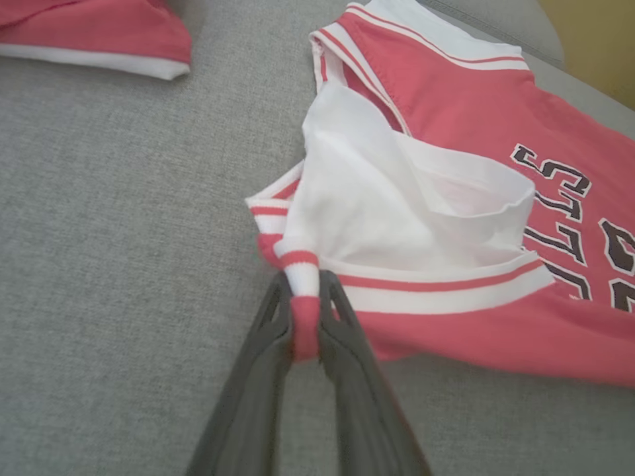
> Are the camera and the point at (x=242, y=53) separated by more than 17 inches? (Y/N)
N
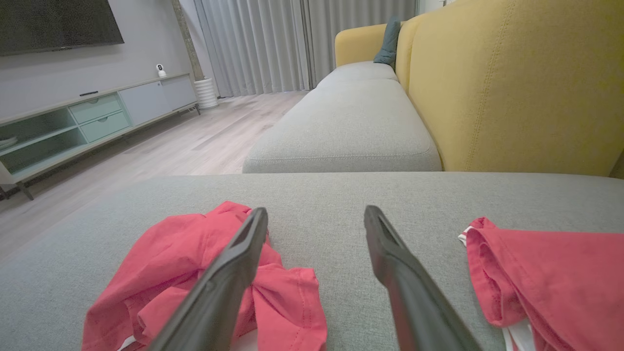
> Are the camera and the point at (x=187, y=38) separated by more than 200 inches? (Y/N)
N
